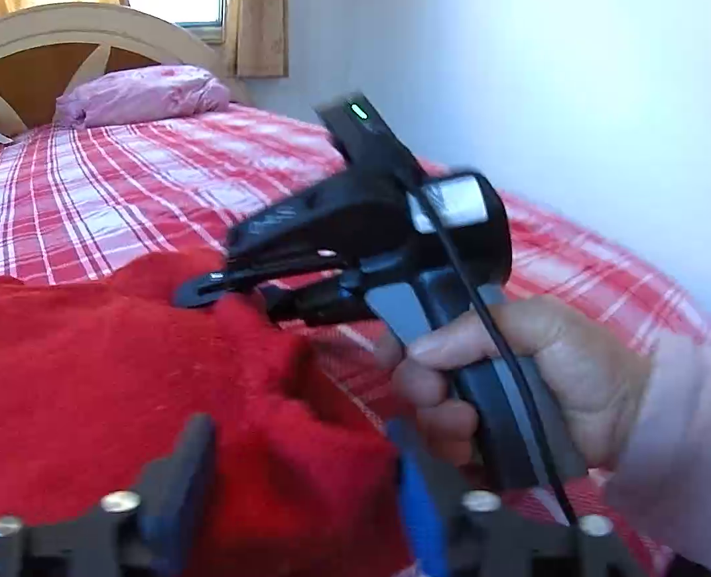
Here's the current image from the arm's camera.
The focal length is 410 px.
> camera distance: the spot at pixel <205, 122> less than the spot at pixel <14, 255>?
no
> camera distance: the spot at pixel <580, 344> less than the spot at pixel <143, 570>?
no
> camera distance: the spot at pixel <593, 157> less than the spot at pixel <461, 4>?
yes
